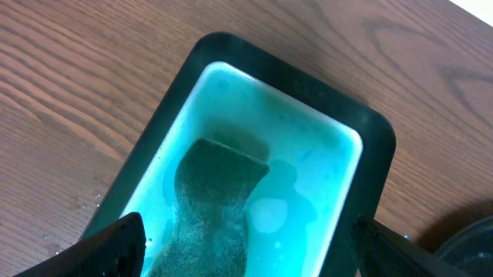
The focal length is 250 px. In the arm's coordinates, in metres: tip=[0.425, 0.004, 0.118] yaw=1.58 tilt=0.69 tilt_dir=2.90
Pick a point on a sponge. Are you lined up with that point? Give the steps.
Sponge: at (219, 208)
Where the gripper would land if it went straight down: (221, 209)
Error right in the image ≈ -0.001 m
Error up in the image ≈ 0.001 m
Image right, in the arm's axes = (cos(yaw), sin(yaw)) = (cos(1.58), sin(1.58)) = (-0.009, 1.000)
Image up, in the arm's axes = (-sin(yaw), cos(yaw)) = (-1.000, -0.009)
Move = error right × image right + error up × image up = -0.001 × (-0.009, 1.000) + 0.001 × (-1.000, -0.009) = (-0.001, -0.001) m
Target = tip + move = (0.425, 0.004) + (-0.001, -0.001) = (0.424, 0.003) m
Distance to move = √((-0.001)² + (-0.001)²) = 0.001 m
Lined up (within 0.02 m)? 0.001 < 0.02, so yes
